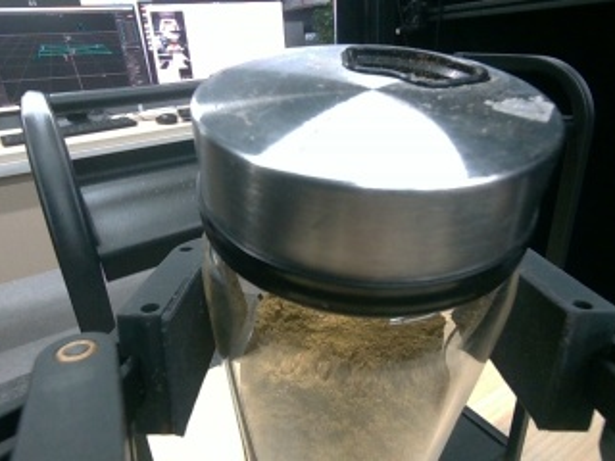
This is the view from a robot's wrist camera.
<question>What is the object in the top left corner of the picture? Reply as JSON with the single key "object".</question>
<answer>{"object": "computer monitor"}</answer>
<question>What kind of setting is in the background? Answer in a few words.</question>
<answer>An office or lab workspace</answer>
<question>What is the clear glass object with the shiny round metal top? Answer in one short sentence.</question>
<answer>It is a spice jar with brownish powder inside.</answer>
<question>What distance is the spot at column 195, row 375 from the camera at? Tell me briefly.</question>
<answer>Close to 8.4 cm.</answer>
<question>Distance of the spice jar at column 358, row 289 from the lens? Tell me briefly.</question>
<answer>5.7 cm.</answer>
